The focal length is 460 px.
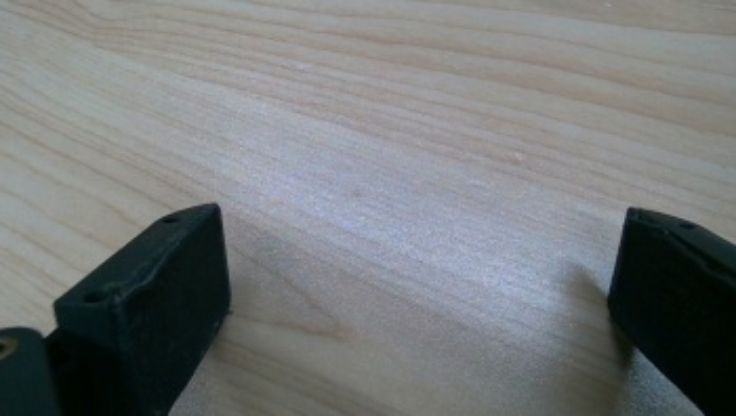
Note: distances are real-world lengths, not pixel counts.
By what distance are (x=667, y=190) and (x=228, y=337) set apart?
10.9 centimetres

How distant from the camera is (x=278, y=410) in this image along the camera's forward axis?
0.292ft

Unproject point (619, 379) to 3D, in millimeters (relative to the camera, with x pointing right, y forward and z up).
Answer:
(51, 90, -35)

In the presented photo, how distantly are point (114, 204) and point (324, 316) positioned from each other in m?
0.059

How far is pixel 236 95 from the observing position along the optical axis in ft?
0.414

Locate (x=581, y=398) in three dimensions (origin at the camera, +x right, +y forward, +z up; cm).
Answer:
(4.3, 8.9, -3.8)

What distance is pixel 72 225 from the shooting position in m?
0.109

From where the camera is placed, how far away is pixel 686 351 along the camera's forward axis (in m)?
0.069

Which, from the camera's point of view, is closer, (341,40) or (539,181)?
(539,181)

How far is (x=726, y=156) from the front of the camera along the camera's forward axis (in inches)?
4.50

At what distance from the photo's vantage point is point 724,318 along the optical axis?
62 millimetres

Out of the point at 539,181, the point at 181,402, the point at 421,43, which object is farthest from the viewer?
the point at 421,43

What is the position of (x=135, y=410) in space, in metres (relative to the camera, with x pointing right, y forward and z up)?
(-0.031, 0.061, -0.027)

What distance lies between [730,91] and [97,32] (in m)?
0.183

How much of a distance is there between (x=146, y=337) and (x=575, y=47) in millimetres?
132

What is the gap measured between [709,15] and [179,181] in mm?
162

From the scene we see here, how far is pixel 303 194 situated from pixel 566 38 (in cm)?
9.1

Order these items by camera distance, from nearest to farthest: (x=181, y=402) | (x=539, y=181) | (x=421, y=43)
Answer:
1. (x=181, y=402)
2. (x=539, y=181)
3. (x=421, y=43)

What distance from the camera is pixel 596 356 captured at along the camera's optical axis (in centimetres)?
9.3

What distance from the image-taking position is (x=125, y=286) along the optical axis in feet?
0.200

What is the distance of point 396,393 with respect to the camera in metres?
0.090

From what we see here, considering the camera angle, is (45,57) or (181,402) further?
(45,57)
